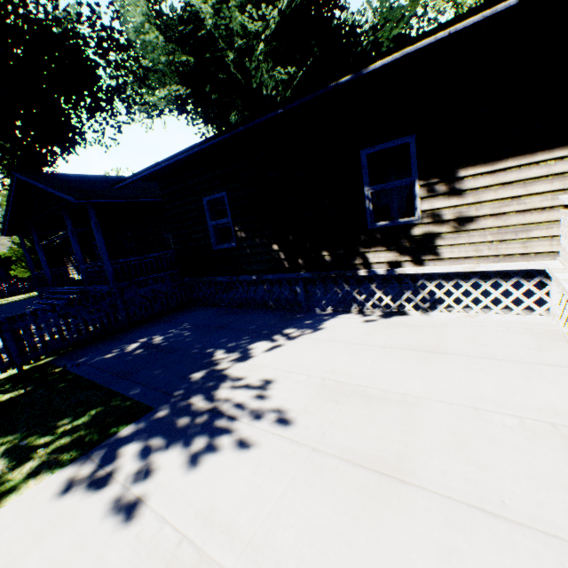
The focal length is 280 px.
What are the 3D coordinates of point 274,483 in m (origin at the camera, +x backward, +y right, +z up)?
(-2.64, -0.09, -1.85)

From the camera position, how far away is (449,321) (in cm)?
550

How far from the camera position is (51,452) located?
361 centimetres

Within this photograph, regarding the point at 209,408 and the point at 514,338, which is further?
the point at 514,338

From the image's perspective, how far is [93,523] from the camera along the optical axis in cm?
254

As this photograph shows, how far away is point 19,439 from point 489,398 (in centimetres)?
619

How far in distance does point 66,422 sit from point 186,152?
5.96m

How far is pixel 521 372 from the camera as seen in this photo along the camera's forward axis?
3.64 meters

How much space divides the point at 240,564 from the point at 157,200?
13268 millimetres

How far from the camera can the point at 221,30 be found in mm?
29859

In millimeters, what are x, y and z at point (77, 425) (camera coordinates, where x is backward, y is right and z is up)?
(-4098, -2977, -2042)

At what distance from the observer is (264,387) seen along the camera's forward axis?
428 cm

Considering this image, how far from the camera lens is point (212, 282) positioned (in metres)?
9.61

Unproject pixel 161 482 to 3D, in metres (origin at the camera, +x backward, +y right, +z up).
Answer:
(-2.86, -1.23, -2.00)

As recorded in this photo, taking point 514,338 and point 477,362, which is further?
point 514,338

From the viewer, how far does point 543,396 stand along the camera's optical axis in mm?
3164

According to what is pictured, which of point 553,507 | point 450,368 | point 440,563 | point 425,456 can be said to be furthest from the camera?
point 450,368

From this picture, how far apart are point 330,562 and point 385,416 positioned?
1.60 m

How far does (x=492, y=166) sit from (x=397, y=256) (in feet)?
7.02

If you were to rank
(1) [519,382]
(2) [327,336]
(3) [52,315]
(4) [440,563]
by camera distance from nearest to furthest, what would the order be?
1. (4) [440,563]
2. (1) [519,382]
3. (2) [327,336]
4. (3) [52,315]

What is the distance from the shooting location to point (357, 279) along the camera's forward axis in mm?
6656

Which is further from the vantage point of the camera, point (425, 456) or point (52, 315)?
point (52, 315)

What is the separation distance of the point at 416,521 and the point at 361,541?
0.45 m
